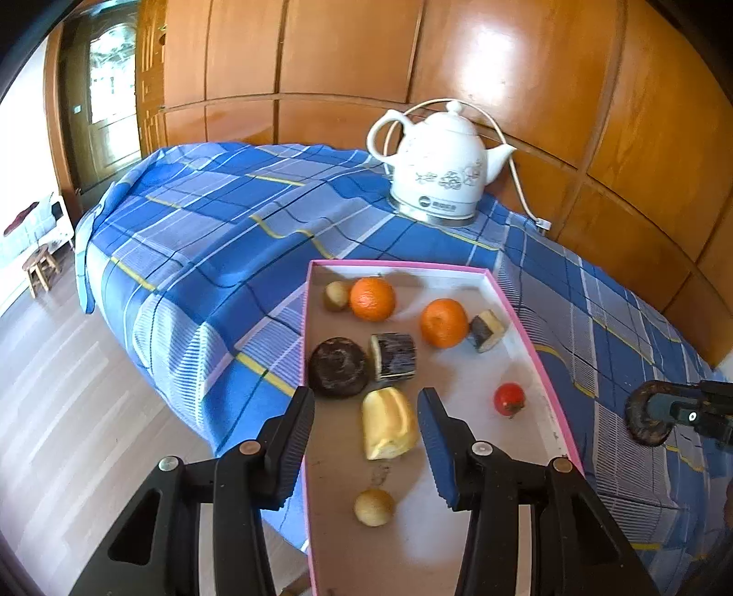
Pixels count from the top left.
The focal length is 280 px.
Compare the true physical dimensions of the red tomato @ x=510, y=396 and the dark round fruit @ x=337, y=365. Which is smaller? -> the red tomato
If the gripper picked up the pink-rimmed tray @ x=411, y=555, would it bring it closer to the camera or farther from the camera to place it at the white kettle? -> farther
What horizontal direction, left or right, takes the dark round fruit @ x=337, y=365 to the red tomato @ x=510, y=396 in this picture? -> right
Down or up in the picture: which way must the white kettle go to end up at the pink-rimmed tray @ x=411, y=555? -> down
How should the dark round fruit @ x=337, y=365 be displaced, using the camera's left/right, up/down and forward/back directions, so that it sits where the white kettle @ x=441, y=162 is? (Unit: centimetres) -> 12.7 centimetres to the right, 25.2 centimetres up, 15.4 centimetres forward
